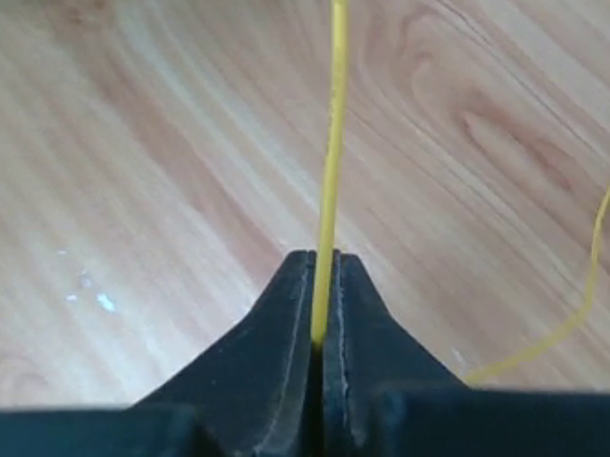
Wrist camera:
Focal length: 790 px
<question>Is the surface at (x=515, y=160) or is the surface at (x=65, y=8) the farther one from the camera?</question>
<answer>As for the surface at (x=515, y=160) and the surface at (x=65, y=8), the farther away is the surface at (x=65, y=8).</answer>
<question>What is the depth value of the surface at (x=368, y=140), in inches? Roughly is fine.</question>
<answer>The photo places the surface at (x=368, y=140) at a depth of 11 inches.</answer>
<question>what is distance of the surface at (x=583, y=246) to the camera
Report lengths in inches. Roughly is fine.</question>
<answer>The distance between the camera and the surface at (x=583, y=246) comes out to 11 inches.</answer>
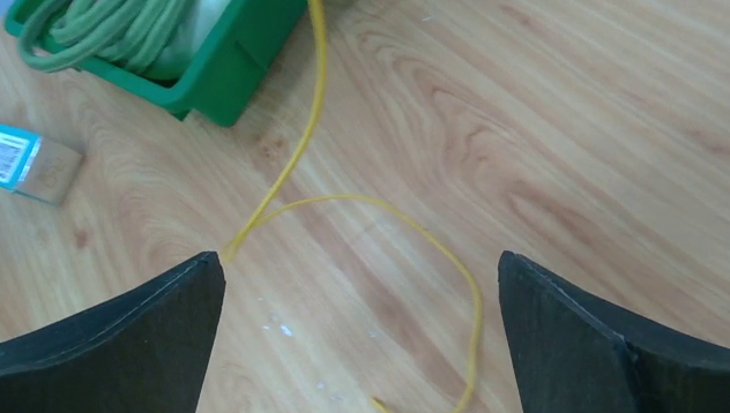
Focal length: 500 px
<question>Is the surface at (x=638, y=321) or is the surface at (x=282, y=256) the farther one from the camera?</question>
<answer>As for the surface at (x=638, y=321) and the surface at (x=282, y=256), the farther away is the surface at (x=282, y=256).</answer>
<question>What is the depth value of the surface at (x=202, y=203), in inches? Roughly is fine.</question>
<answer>The photo places the surface at (x=202, y=203) at a depth of 14 inches.</answer>
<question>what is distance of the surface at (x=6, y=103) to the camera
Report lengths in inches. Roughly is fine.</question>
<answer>The distance between the camera and the surface at (x=6, y=103) comes out to 19 inches.</answer>
